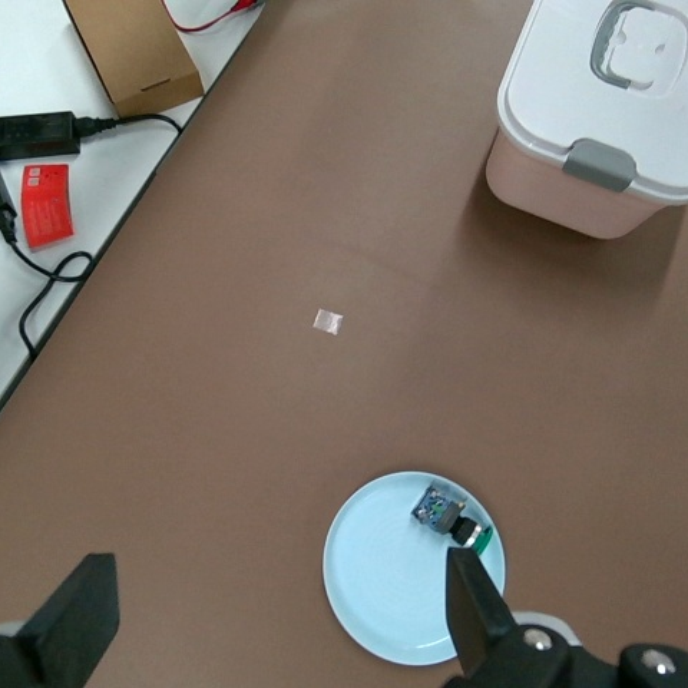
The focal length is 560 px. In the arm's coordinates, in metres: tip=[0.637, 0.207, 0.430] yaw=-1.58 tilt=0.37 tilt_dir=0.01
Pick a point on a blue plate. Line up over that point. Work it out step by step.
Blue plate: at (380, 594)
Going straight down, the gripper lands at: (316, 523)
Error right in the image ≈ 0.065 m
Error up in the image ≈ -0.070 m
Image right, in the arm's axes = (cos(yaw), sin(yaw)) = (cos(-1.58), sin(-1.58)) = (-0.009, -1.000)
Image up, in the arm's axes = (-sin(yaw), cos(yaw)) = (1.000, -0.009)
Move = error right × image right + error up × image up = 0.065 × (-0.009, -1.000) + (-0.070) × (1.000, -0.009) = (-0.071, -0.064) m
Goal = tip + move = (0.637, 0.207) + (-0.071, -0.064) = (0.566, 0.143) m
Length of the move = √((-0.071)² + (-0.064)²) = 0.096 m
Lined up already (within 0.02 m)? 0.096 ≥ 0.02, so no
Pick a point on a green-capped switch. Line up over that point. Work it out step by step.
Green-capped switch: at (447, 518)
Going straight down, the gripper lands at: (316, 523)
Error right in the image ≈ 0.133 m
Error up in the image ≈ 0.003 m
Image right, in the arm's axes = (cos(yaw), sin(yaw)) = (cos(-1.58), sin(-1.58)) = (-0.009, -1.000)
Image up, in the arm's axes = (-sin(yaw), cos(yaw)) = (1.000, -0.009)
Move = error right × image right + error up × image up = 0.133 × (-0.009, -1.000) + 0.003 × (1.000, -0.009) = (0.002, -0.133) m
Goal = tip + move = (0.637, 0.207) + (0.002, -0.133) = (0.639, 0.074) m
Length of the move = √(0.002² + (-0.133)²) = 0.133 m
Lined up already (within 0.02 m)? 0.133 ≥ 0.02, so no
